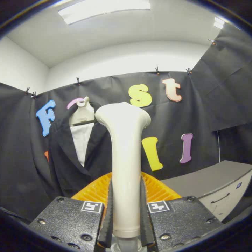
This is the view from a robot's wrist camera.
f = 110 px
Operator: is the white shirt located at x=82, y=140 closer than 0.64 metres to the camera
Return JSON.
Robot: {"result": true}
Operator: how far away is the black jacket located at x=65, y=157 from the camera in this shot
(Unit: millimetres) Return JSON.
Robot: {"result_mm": 393}
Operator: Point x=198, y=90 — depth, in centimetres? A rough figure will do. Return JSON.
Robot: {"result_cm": 87}
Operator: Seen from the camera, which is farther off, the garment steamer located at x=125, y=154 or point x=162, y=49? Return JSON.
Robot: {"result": "point x=162, y=49"}
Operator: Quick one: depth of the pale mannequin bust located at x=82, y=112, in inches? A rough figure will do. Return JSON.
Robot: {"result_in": 19}
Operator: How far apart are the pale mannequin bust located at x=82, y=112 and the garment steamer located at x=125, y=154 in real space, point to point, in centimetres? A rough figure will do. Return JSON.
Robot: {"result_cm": 41}
